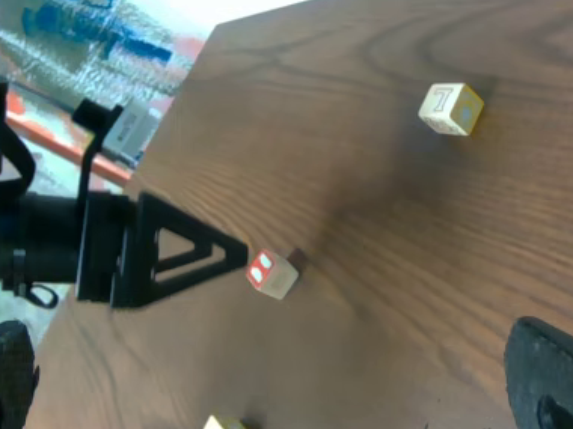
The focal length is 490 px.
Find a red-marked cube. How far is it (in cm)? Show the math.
Position in the image: (272, 273)
Endpoints: (260, 291), (282, 258)
Size in the image = √((282 − 260)² + (291 − 258)²) = 40 px
Actual size ≈ 3.6 cm
Depth = focal length × actual size / size in the image = 490 × 3.6 / 40 = 44.1 cm
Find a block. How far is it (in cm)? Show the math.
Position in the image: (453, 104)
Endpoints: (439, 133), (464, 83)
Size in the image = √((464 − 439)² + (133 − 83)²) = 56 px
Actual size ≈ 4.2 cm
Depth = focal length × actual size / size in the image = 490 × 4.2 / 56 = 36.8 cm
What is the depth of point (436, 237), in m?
0.353
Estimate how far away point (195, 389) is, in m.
0.488
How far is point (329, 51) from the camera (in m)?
0.595
